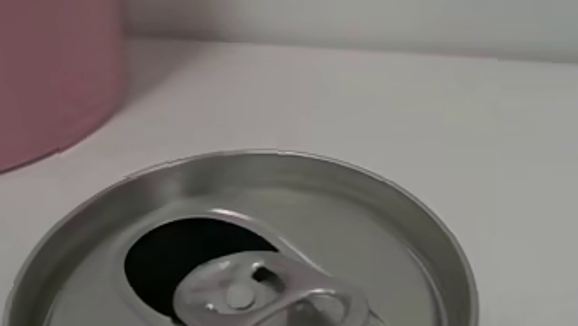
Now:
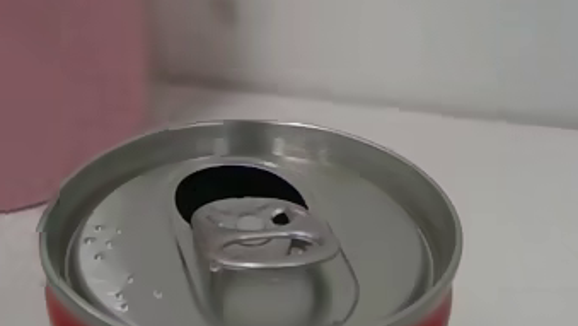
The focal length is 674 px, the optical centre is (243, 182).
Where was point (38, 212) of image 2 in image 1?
[5, 180]
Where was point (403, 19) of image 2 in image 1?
out of view
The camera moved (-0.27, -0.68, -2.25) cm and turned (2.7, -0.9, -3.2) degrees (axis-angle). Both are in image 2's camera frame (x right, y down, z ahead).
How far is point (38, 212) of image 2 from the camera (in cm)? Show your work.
In image 1: (5, 180)
Lens distortion: small
Corrected for the turn = (5, 180) rotated by (-2.7, 0.9, 3.2) degrees = (16, 199)
Shift in x = 16 - 38 = -22 px
Pixels from centre = 16 - 243 = -227 px
Depth = (focal length × move right - pixels from centre × move ahead) / shift = (674 × (-0.27) - (-227) × (-2.25)) / (-22) = (-181.98 - 510.75) / (-22) = -692.73 / (-22) = 31.5 cm
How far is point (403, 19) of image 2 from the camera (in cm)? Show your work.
In image 1: out of view, so can't triangulate
Depth ≈ 36.2 cm
